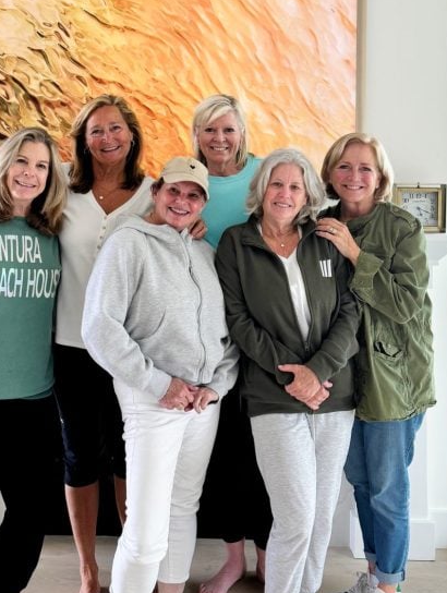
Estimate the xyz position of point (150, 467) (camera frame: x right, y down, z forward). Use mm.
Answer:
(-184, 424, 2266)

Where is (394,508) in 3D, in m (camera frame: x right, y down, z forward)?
(0.48, 0.60, 2.63)

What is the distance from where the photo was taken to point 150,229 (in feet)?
7.40

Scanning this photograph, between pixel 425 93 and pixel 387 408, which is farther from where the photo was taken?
pixel 425 93

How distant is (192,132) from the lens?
262 centimetres

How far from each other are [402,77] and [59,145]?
1.30m

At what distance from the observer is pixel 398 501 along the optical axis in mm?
2635

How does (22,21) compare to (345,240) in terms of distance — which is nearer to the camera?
(345,240)

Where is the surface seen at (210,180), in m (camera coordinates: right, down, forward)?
(-0.04, -0.34, 2.59)

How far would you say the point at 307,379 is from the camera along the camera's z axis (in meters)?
2.31

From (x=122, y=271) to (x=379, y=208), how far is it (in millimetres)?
793

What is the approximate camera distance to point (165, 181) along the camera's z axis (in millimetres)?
2248

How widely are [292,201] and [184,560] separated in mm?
999

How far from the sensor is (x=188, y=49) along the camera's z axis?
10.6ft

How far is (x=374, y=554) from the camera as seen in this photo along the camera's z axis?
278 centimetres

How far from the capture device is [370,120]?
10.7 ft

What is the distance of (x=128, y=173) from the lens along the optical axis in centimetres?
256

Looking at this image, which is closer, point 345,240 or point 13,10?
point 345,240

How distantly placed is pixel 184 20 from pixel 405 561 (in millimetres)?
1971

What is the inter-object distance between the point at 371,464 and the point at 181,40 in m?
1.65

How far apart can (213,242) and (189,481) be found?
0.66 m
